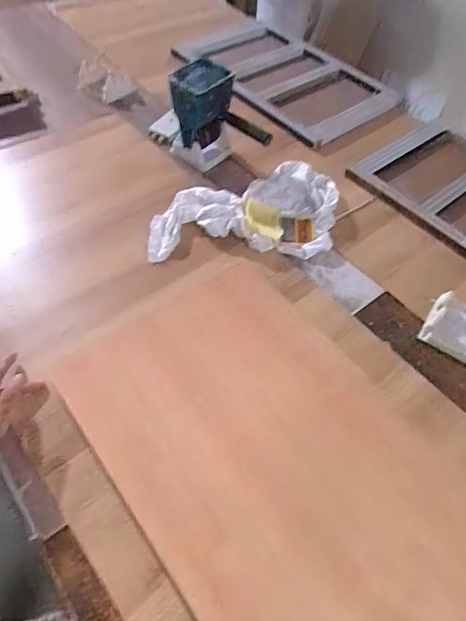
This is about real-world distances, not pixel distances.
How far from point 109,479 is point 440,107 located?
7.244 ft

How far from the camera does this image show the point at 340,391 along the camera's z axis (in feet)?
1.978

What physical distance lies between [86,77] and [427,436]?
1130 millimetres

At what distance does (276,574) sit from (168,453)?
0.194m

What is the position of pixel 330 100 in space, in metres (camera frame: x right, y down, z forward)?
(0.243, -0.525, 1.038)

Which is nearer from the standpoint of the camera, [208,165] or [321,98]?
[208,165]

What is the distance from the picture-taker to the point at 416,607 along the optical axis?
0.464 meters

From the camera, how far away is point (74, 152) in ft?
2.992

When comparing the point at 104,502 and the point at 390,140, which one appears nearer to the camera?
the point at 104,502

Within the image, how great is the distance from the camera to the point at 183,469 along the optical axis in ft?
1.795

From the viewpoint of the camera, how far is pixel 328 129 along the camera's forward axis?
38.68 inches

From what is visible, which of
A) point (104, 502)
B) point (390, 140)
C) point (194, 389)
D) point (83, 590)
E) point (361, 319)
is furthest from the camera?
point (390, 140)

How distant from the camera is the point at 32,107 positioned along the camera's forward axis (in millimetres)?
981

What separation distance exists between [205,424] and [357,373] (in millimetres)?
243

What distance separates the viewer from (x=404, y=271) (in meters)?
0.798

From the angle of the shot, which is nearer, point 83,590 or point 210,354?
point 83,590

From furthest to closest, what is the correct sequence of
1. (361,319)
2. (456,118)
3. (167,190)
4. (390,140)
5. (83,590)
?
1. (456,118)
2. (390,140)
3. (167,190)
4. (361,319)
5. (83,590)

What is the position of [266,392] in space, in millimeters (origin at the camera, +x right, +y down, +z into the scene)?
(48, 117, 595)

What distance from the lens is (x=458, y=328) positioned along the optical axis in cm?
70.8

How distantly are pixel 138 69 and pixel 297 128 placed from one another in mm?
522

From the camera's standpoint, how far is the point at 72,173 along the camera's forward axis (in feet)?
2.979

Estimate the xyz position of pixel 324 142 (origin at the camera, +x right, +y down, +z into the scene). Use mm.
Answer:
(215, -394, 970)

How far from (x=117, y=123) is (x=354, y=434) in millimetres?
884
